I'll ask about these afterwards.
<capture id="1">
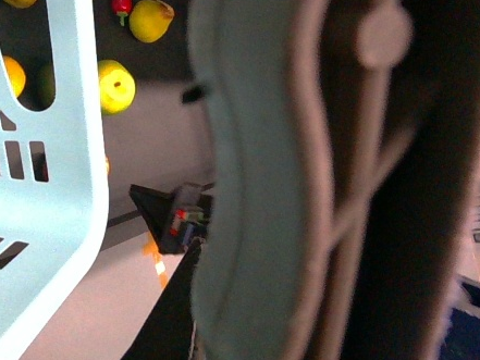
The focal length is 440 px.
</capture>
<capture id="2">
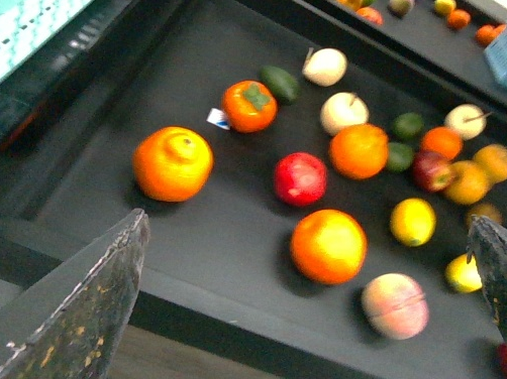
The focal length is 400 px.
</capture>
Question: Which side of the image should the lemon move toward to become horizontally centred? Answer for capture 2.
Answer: left

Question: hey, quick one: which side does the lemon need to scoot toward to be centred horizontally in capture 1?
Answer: right

